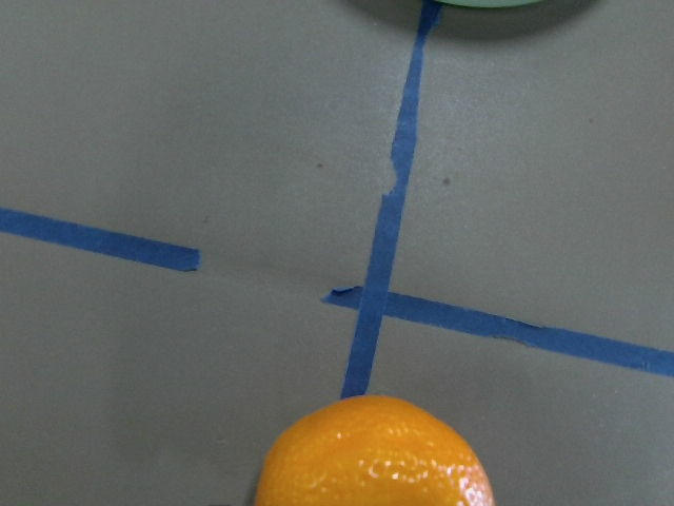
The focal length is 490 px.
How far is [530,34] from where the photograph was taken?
0.743 feet

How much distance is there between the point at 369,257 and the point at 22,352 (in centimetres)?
14.0

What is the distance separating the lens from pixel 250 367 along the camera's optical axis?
0.19m

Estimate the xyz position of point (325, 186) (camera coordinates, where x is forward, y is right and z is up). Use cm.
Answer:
(20.6, -0.5, 2.8)

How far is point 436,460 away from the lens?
0.14 meters

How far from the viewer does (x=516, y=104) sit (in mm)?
218

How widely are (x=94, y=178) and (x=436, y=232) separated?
144 mm

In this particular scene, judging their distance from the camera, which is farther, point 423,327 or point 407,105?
point 407,105

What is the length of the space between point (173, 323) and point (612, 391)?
0.18 meters

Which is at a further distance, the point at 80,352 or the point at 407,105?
the point at 407,105

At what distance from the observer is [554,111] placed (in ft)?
0.72

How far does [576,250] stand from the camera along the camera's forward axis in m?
0.20

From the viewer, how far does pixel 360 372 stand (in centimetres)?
19.0

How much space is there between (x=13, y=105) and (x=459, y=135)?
193 millimetres

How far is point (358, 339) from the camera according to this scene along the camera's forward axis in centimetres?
19.3

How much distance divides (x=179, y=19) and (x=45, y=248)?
0.379ft

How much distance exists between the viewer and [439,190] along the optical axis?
0.682ft

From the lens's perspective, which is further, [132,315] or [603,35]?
[603,35]

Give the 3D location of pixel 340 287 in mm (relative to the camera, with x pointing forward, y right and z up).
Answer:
(197, 1, -15)

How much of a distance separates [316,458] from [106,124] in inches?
6.33

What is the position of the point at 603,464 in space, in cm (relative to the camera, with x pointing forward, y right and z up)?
(18.7, 10.3, -8.2)
